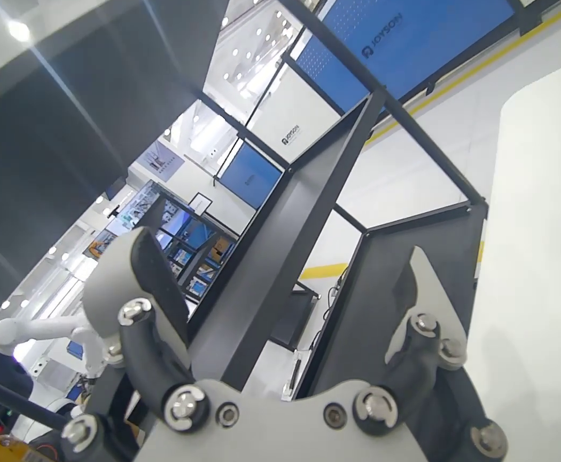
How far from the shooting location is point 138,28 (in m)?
0.305

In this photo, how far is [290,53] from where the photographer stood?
2272 millimetres

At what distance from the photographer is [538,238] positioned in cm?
19.8

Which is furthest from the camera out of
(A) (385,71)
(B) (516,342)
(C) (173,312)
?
(A) (385,71)

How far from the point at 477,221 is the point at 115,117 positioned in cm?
71.1

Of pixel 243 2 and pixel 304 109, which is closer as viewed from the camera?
pixel 304 109

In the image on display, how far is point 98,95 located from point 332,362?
71.6 cm

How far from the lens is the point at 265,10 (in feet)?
12.896

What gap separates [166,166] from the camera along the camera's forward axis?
3.644 m

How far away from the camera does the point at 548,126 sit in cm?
24.7

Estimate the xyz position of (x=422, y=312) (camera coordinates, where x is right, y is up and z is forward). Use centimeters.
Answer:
(4.8, -2.8, 8.5)

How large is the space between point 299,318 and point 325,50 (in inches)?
84.63

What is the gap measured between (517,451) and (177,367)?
205 mm

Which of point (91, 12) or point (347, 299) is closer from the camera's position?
point (91, 12)

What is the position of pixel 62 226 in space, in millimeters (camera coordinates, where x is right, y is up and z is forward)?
(-386, 8, 437)

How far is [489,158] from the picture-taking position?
1.170 metres

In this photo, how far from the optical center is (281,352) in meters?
1.525

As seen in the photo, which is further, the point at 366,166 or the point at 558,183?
the point at 366,166

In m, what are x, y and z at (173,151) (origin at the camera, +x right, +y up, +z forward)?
(-1.579, 1.182, 3.777)

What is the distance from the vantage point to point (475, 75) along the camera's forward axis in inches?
67.39

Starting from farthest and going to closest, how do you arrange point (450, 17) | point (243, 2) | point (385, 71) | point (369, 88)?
point (243, 2), point (385, 71), point (450, 17), point (369, 88)

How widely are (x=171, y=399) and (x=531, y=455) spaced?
0.677 ft

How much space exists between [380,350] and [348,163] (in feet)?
1.355
